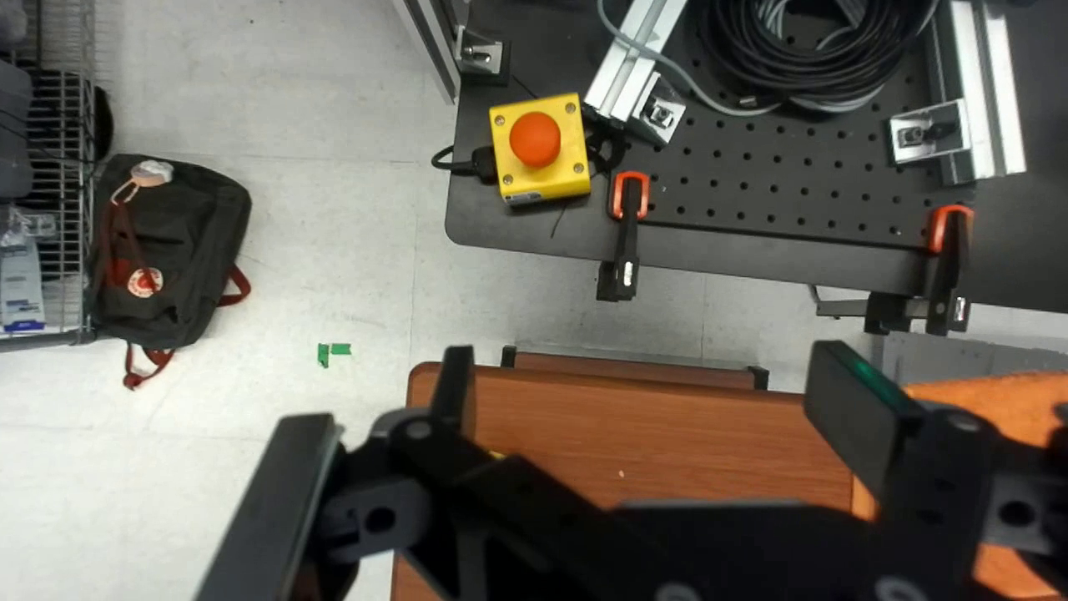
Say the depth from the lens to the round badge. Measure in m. 1.22 m
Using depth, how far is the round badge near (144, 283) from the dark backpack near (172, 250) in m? 0.09 m
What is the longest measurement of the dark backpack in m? 0.45 m
